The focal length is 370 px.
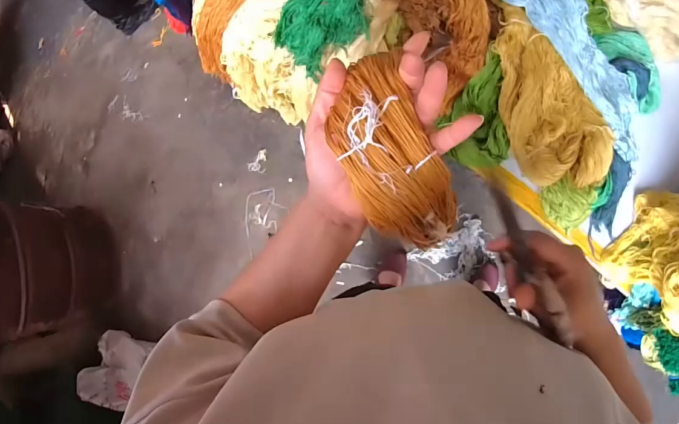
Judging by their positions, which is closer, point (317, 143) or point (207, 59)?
point (317, 143)

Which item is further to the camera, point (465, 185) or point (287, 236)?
point (465, 185)

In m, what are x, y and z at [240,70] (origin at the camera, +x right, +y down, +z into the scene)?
(-0.228, -0.315, 0.776)

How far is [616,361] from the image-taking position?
258 millimetres

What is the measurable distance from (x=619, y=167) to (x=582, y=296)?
47.1cm

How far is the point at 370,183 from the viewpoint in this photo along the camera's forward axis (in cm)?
27.4

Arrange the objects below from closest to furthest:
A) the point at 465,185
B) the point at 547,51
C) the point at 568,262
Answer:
the point at 568,262 → the point at 547,51 → the point at 465,185

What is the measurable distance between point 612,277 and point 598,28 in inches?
21.96

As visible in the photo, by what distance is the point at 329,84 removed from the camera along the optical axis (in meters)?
0.295

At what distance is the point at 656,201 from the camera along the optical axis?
1.983 ft

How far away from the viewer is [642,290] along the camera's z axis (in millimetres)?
586

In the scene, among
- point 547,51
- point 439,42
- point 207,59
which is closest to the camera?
point 547,51

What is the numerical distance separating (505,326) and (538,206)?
1.621ft

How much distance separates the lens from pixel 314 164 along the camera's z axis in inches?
12.05

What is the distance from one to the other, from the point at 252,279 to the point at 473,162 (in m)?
0.507

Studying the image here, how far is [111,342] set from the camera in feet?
4.366

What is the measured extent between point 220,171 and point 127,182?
0.522 m

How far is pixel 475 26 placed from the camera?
2.001ft

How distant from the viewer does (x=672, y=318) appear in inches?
19.65

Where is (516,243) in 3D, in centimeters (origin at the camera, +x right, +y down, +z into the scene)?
(14.3, 2.6, 27.9)

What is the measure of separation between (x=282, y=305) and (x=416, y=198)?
6.37 inches

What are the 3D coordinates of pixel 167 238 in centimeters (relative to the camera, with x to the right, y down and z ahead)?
(-76.4, 11.4, 152.5)

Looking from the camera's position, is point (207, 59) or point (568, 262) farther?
point (207, 59)
